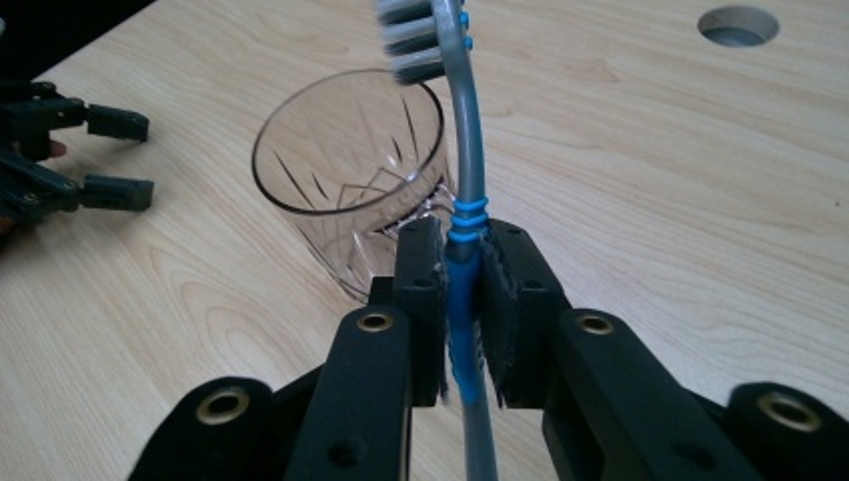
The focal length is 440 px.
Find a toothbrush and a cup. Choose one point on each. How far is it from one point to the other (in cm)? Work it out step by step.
Toothbrush: at (429, 45), depth ≈ 8.8 cm
Cup: at (351, 175), depth ≈ 22.4 cm
Gap across the image ≈ 3.9 cm
Depth gap = 22.4 - 8.8 = 13.6 cm
Total distance = √(gap across the image² + depth gap²) = √(3.9² + 13.6²) = 14.1 cm
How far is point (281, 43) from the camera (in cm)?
39.9
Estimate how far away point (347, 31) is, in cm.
39.1
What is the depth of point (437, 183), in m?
0.161
